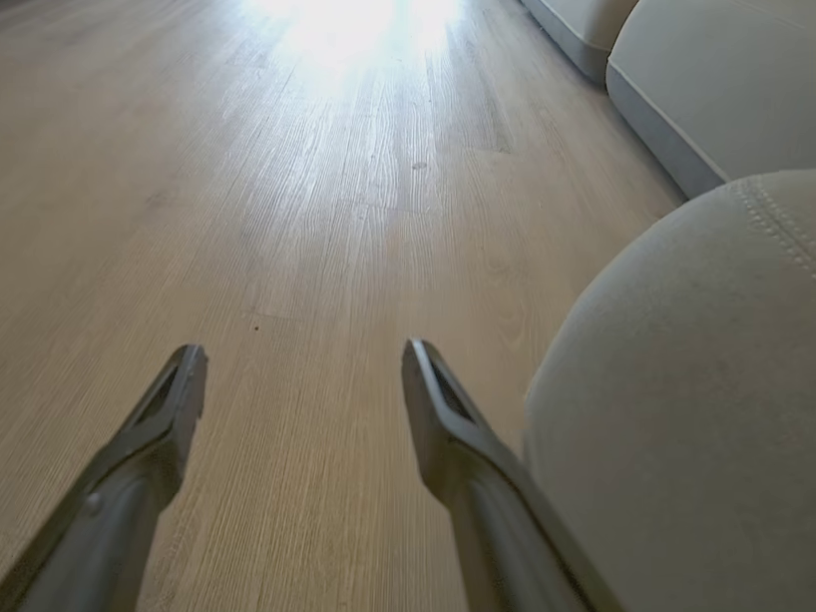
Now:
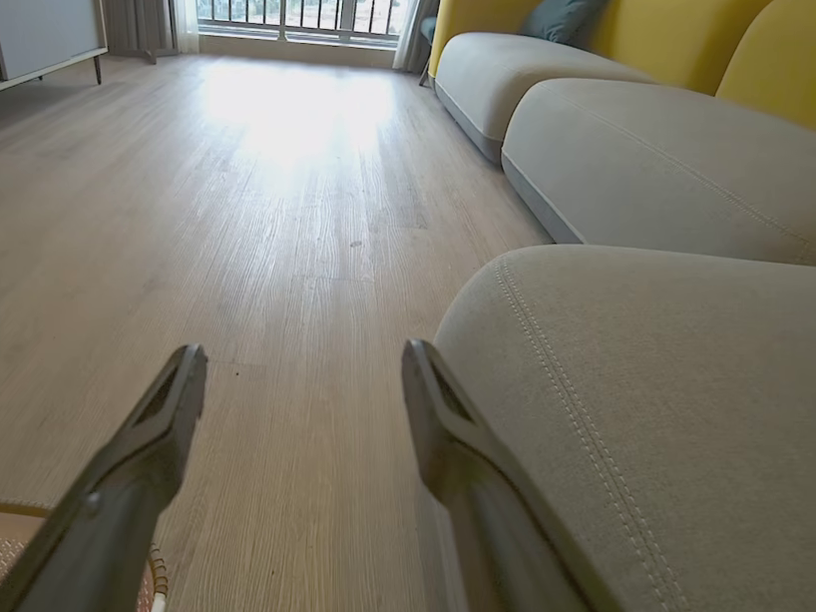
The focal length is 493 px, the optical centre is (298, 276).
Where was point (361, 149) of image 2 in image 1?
[427, 52]
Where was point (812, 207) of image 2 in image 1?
out of view
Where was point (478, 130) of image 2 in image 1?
[576, 36]
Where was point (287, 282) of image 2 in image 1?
[329, 208]
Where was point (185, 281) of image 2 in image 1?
[199, 198]
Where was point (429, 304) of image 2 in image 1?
[515, 250]
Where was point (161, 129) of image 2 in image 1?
[189, 17]
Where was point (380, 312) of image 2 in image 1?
[450, 257]
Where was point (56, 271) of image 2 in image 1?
[41, 175]
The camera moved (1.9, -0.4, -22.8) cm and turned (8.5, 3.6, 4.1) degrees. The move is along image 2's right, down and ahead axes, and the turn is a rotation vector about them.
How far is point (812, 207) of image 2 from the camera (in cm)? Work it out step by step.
Match in image 1: out of view, so can't triangulate
Depth ≈ 63.0 cm
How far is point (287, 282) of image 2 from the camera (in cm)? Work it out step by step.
Match in image 1: (329, 208)
Lens distortion: small
With the camera's turn undone = (329, 208) rotated by (-8.5, -3.6, -4.1) degrees = (296, 281)
Shift in x = 296 - 287 = 9 px, too small to triangulate
Depth ≈ 105.8 cm
